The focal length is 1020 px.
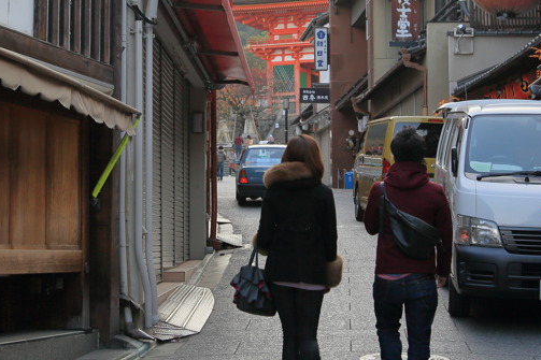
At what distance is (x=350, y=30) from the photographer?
47414mm

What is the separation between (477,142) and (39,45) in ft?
16.9

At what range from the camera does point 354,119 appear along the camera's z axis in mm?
48177

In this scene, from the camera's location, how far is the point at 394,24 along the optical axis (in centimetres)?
3585

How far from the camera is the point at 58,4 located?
373 inches

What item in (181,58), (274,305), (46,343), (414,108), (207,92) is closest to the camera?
(274,305)

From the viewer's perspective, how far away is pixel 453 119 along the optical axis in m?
13.0

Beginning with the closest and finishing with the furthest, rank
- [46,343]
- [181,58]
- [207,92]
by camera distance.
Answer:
[46,343], [181,58], [207,92]

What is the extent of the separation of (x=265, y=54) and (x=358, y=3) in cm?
1933

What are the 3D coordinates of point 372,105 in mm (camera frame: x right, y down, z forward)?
(4012, -2931, 40473)

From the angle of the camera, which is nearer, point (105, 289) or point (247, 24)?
point (105, 289)

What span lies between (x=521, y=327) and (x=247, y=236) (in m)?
11.6

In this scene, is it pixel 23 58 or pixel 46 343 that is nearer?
pixel 23 58

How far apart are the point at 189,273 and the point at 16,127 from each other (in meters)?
7.50

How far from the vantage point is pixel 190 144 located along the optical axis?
19.2 m

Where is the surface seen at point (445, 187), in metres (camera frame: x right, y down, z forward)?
(2.06, 0.09, 12.22)

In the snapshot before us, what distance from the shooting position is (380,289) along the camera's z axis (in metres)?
7.58

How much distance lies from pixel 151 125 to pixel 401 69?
22.6 meters

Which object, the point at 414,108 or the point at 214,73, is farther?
the point at 414,108

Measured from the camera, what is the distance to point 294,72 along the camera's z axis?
6518 centimetres

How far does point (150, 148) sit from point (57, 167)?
2141 millimetres

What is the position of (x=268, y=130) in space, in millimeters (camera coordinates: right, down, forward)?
(-170, -3584, 73910)

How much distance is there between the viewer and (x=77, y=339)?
9894mm
